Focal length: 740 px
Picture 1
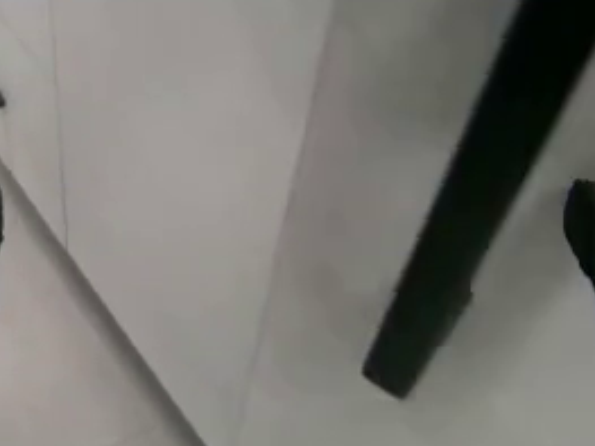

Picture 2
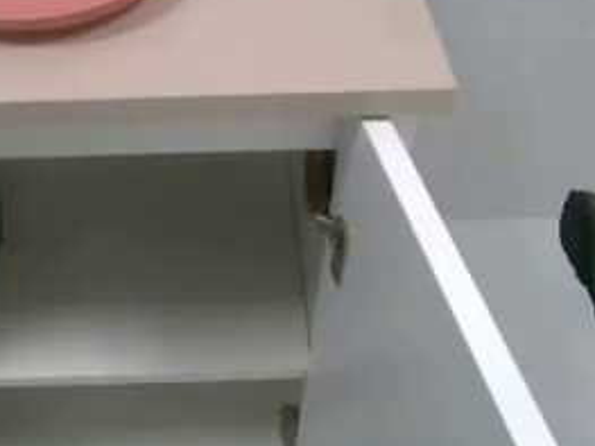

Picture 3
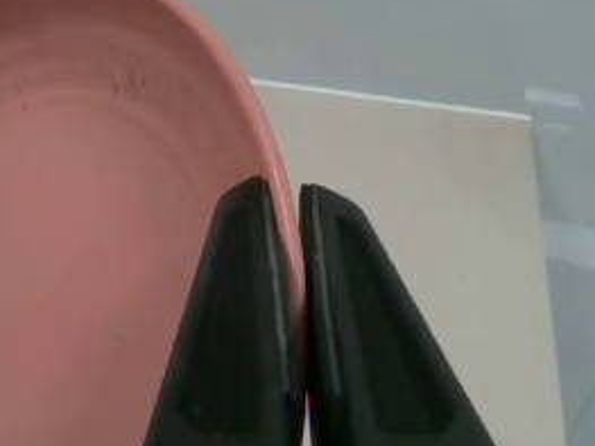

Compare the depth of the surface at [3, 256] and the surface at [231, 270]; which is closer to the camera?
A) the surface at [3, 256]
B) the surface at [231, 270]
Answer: B
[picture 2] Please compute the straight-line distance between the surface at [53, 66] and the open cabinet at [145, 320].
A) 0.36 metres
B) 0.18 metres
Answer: A
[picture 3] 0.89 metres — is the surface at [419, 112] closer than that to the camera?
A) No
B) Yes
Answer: B
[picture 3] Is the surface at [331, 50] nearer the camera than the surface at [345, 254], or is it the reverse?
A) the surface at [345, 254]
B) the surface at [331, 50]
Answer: A
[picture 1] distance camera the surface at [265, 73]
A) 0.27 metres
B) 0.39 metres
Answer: B
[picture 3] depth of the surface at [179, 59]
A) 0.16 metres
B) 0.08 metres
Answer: A
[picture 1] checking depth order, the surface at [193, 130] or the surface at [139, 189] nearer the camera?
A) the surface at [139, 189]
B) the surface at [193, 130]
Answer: B
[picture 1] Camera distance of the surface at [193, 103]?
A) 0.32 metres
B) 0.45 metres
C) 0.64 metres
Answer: B
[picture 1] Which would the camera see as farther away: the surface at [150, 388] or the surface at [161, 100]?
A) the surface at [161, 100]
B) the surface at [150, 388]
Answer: B
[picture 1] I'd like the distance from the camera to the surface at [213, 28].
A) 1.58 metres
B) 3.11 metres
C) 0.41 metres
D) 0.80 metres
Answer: C
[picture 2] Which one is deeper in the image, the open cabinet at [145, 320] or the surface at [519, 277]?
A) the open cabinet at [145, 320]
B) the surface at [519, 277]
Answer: B
